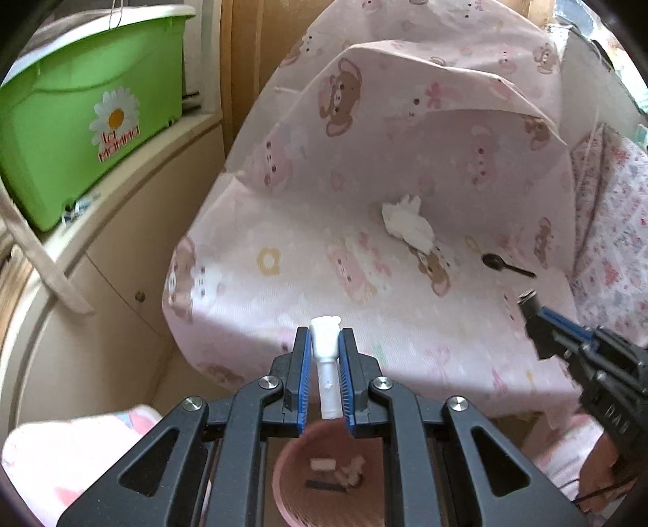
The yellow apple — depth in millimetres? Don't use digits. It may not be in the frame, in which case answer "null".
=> null
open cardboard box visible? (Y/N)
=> N.
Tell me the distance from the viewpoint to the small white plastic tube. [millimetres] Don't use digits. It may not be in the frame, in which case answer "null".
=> One hundred eighteen millimetres.
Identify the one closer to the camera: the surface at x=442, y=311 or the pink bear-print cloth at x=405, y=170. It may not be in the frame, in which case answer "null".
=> The surface at x=442, y=311.
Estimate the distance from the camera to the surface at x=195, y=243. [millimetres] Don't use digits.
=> Two hundred twenty millimetres.
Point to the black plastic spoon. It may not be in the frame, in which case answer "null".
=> x=500, y=264
